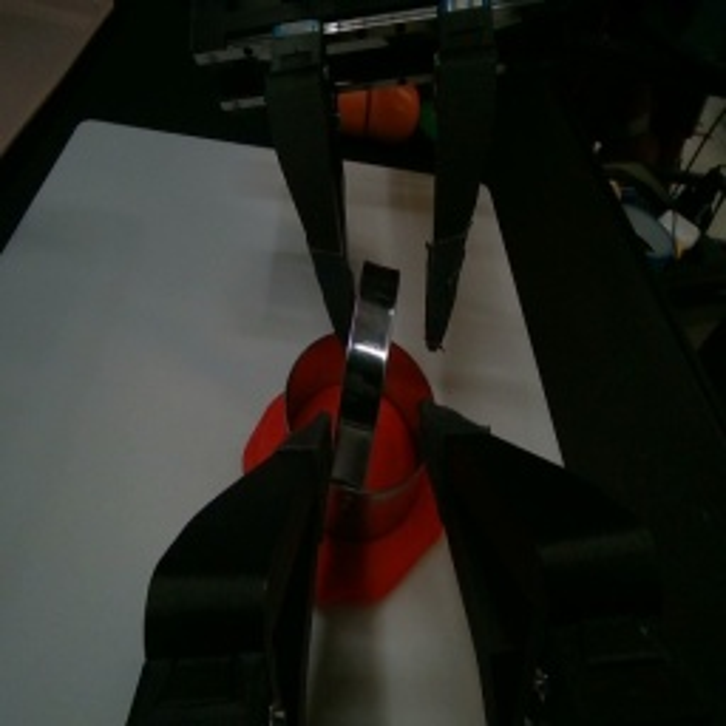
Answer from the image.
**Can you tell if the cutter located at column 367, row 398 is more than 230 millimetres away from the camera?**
nope

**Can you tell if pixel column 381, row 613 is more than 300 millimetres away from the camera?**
nope

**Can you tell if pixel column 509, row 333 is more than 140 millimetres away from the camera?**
yep

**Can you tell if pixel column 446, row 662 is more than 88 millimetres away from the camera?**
yep

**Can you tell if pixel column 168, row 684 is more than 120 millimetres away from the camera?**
nope

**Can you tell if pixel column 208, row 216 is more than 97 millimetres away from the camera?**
yep

